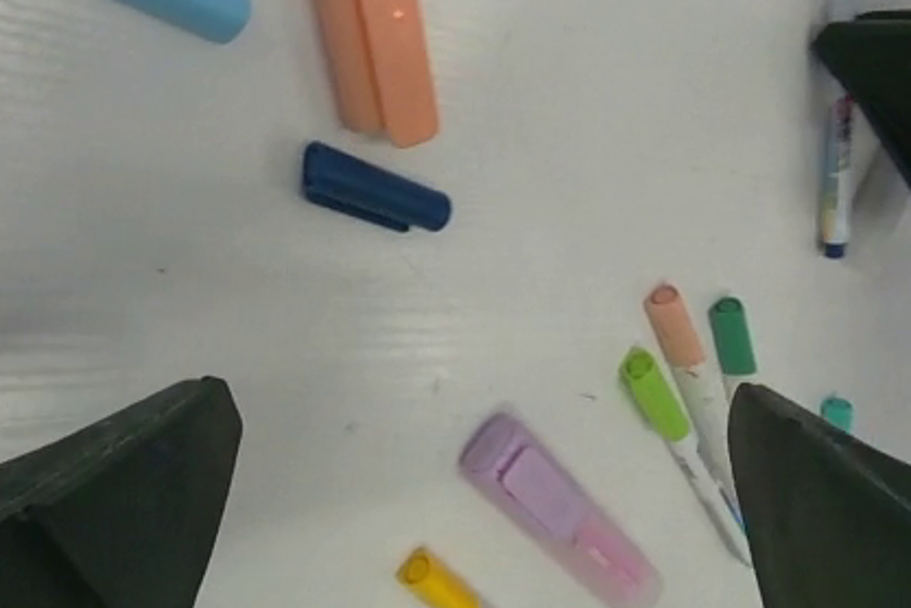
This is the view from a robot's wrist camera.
> As a diptych made by cutting this image in two, which panel omits the lime-capped pen at <649, 388>, right or left?
Left.
> When the wrist drifts left in the image from above the lime-capped pen at <649, 388>, is it going away from or toward the blue cap at <344, 184>?
Toward.
